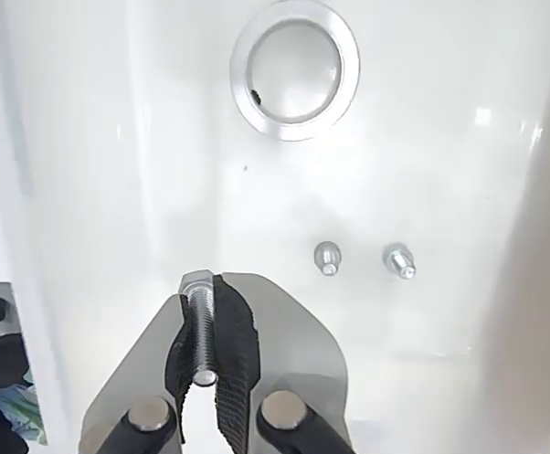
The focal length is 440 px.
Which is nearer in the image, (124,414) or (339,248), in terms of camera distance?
(124,414)

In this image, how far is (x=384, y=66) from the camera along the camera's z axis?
0.190 m

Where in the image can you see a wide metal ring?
(293, 68)

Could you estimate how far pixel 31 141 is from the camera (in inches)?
4.90

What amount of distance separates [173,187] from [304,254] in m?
0.070

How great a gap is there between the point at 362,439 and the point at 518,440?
0.066m

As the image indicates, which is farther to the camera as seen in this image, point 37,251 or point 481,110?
point 481,110

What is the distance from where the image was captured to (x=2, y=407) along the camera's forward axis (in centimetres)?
94.9

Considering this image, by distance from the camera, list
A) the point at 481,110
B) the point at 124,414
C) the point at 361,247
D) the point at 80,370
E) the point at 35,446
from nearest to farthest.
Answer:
the point at 124,414
the point at 80,370
the point at 481,110
the point at 361,247
the point at 35,446

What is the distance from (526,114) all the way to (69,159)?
0.585 feet

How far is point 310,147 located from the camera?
0.202m

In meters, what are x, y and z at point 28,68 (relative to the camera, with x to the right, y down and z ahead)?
(-0.069, -0.044, 0.125)

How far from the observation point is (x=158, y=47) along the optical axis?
19.4 cm

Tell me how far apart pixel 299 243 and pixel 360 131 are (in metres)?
0.057

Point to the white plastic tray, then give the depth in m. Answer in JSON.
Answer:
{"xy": [462, 142], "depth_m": 0.196}

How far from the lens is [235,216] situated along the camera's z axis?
0.213m

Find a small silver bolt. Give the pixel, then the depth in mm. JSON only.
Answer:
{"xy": [199, 335], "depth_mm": 119}

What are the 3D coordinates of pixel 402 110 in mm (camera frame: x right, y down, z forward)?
(51, -47, 194)

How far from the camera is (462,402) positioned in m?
0.210

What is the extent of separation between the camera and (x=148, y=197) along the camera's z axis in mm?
214
